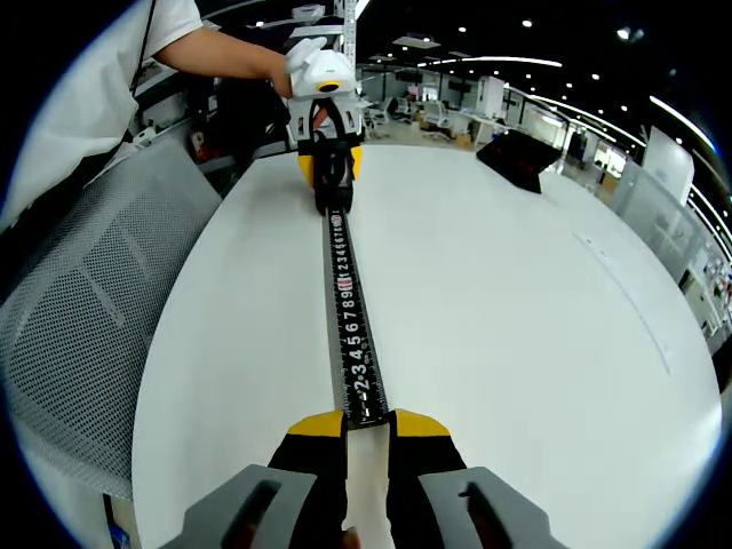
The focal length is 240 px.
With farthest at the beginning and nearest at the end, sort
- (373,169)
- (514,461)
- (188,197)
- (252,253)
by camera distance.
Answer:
(373,169) > (188,197) > (252,253) > (514,461)

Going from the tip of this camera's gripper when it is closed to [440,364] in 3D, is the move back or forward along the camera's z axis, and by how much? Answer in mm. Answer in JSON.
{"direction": "forward", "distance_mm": 29}

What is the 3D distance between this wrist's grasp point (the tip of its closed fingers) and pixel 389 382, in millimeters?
21

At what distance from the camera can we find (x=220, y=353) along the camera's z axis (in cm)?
15.0

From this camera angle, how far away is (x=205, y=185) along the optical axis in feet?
1.03

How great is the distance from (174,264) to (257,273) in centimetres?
14.5

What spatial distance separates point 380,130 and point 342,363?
4372 mm

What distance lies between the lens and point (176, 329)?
159 millimetres

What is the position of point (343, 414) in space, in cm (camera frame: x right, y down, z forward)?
(-1.1, 5.5, 9.8)

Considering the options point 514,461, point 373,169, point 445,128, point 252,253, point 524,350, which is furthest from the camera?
point 445,128

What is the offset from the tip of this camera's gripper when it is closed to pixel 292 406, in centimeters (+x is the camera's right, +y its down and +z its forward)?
(-5.1, 0.9, 0.6)

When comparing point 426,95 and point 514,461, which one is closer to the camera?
point 514,461

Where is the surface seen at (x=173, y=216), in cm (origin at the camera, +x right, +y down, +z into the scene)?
(-26.8, -10.2, 24.0)

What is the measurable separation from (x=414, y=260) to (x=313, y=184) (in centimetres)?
16.3

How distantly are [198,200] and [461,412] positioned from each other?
16.74 inches

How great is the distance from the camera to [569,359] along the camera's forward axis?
0.15 m

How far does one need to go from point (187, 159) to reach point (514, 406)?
1.693ft

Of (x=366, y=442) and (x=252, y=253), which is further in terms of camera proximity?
(x=252, y=253)

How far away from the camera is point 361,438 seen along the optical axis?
0.12 meters

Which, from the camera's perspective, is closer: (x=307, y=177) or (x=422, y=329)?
(x=422, y=329)

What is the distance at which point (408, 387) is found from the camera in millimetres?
143

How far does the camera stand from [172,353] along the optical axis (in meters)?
0.14

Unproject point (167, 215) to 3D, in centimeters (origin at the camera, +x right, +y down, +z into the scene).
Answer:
(-27.0, -10.1, 22.9)

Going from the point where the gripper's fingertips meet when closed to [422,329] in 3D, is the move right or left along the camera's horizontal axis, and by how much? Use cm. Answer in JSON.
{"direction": "right", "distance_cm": 3.5}

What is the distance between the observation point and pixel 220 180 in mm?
1145

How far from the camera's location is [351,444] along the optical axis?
0.12 metres

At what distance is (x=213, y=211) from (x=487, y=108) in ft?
18.00
